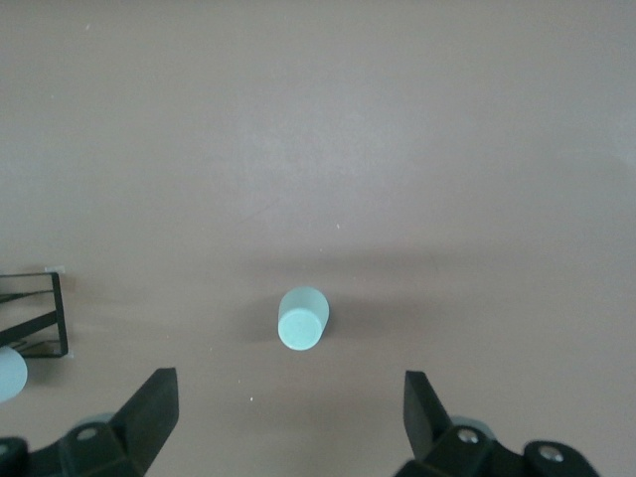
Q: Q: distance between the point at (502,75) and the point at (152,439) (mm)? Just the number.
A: 587
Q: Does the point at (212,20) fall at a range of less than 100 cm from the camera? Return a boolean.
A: true
